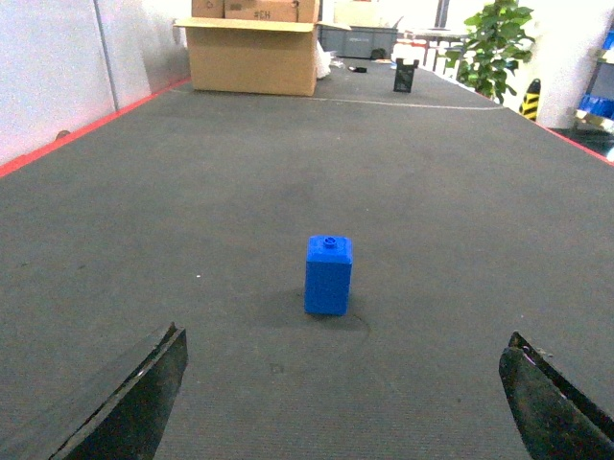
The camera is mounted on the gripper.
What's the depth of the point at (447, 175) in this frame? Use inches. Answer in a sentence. Relative to the camera, the point at (447, 175) sits at a depth of 31.6in.
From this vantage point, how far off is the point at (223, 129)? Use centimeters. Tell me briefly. The point at (223, 129) sits 102.5cm from the camera.
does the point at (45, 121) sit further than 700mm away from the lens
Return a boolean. True
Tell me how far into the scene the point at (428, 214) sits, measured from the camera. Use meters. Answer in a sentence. From where the picture was taken, the point at (428, 214) is about 0.640m away.
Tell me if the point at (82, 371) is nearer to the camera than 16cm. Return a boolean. False
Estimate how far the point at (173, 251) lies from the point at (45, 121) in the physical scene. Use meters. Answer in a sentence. The distance separating the point at (45, 121) and the point at (173, 251) is roughly 0.628m.
